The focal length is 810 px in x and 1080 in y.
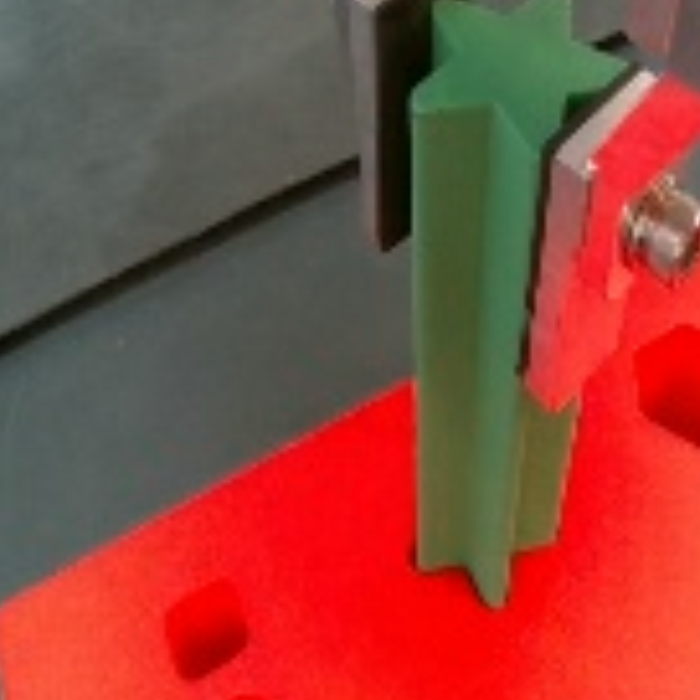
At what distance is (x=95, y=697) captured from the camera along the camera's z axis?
0.610 feet

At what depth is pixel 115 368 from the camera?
1.049 feet

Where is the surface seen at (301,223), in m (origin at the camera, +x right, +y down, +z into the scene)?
(-0.020, -0.040, 0.359)

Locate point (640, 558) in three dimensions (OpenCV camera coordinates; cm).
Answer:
(7.1, 3.8, 18.8)

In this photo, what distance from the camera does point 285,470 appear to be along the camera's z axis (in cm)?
21.6

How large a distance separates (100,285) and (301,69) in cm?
11.2

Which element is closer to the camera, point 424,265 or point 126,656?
point 424,265

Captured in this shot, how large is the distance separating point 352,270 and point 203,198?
72 millimetres

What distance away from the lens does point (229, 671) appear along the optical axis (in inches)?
7.28

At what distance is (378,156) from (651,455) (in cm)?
10.9

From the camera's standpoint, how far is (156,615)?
0.643 ft

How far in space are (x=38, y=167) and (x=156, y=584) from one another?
18.8 centimetres

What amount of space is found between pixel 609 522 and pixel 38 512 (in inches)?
7.61

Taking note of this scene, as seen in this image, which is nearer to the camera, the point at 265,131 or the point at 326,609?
the point at 326,609

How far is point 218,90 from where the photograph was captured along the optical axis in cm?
36.1

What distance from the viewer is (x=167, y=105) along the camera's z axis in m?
0.356

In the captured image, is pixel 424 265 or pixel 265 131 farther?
pixel 265 131

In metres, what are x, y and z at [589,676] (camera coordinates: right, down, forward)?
(0.054, 0.055, 0.173)

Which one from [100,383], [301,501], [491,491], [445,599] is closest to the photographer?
[491,491]

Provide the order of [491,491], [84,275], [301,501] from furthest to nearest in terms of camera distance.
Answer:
1. [84,275]
2. [301,501]
3. [491,491]

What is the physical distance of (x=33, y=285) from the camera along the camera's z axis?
1.123 ft

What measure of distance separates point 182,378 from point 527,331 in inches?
7.90

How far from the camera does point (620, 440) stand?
0.209 metres
